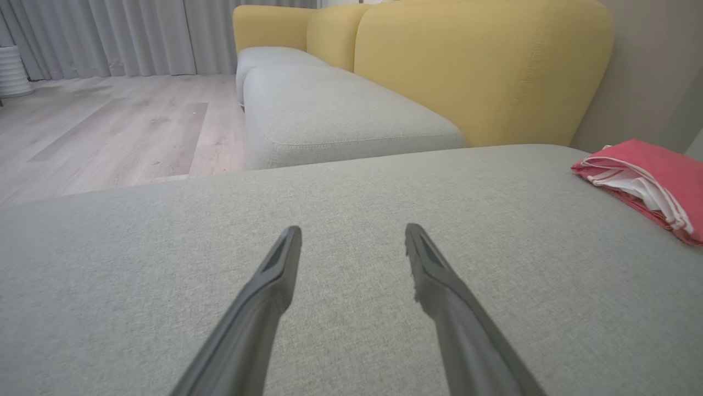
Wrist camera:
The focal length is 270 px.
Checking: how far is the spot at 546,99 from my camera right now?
66 cm
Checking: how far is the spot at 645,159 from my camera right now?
36 cm
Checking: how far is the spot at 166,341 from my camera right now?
17 cm
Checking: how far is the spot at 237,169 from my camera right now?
119 cm
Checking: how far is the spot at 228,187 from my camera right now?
34 cm
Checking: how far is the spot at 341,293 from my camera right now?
21 cm
